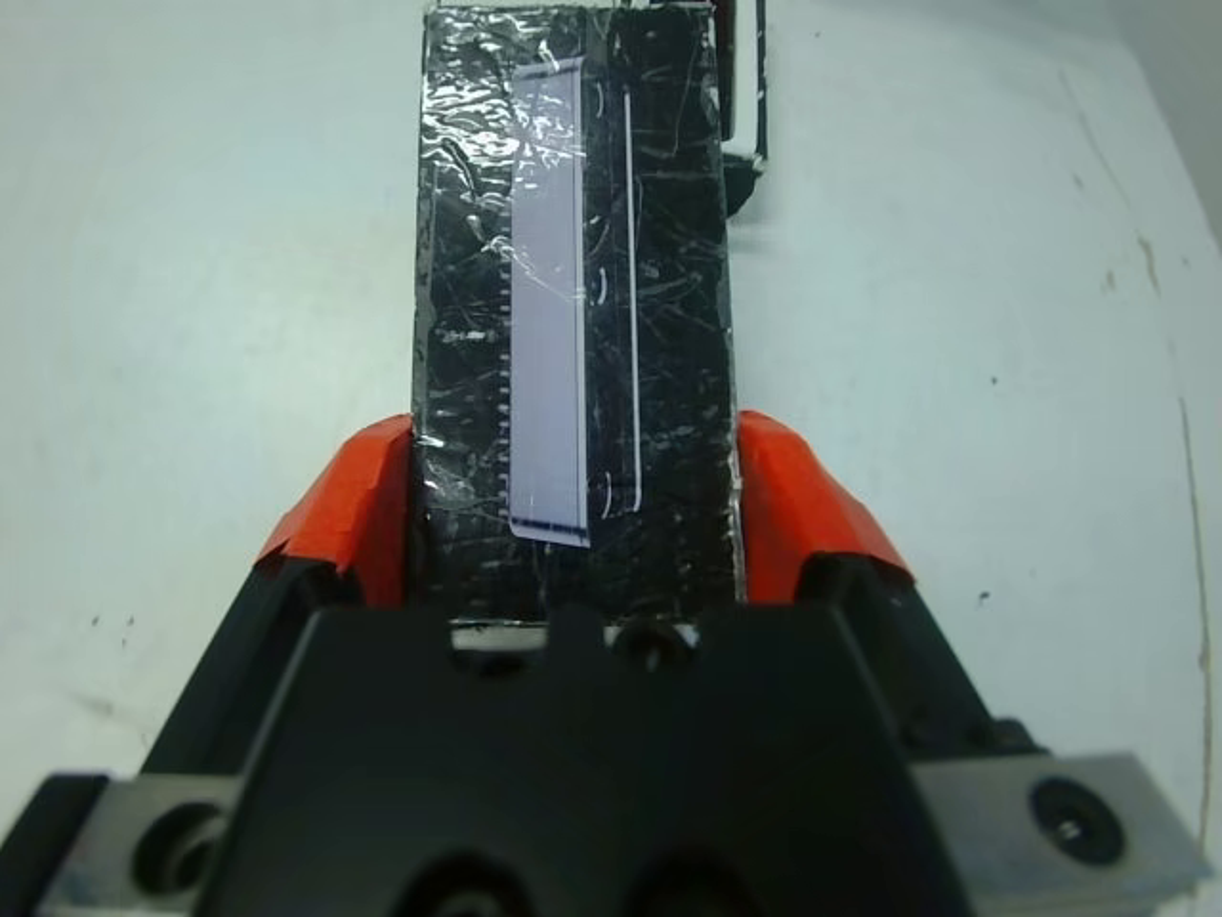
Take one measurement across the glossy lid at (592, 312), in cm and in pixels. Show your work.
True size ≈ 6.4 cm
Edges: (417, 315), (728, 310)
Apparent size = √((728 − 417)² + (315 − 310)²) = 311 px
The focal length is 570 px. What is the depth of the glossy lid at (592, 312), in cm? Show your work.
Depth = focal length × true size / apparent size = 570 × 6.4 / 311 = 11.7 cm
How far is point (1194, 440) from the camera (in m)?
0.180
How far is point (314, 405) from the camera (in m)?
0.173
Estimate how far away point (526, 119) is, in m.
0.125
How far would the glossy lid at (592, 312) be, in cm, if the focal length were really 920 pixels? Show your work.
Depth = focal length × true size / apparent size = 920 × 6.4 / 311 = 18.9 cm
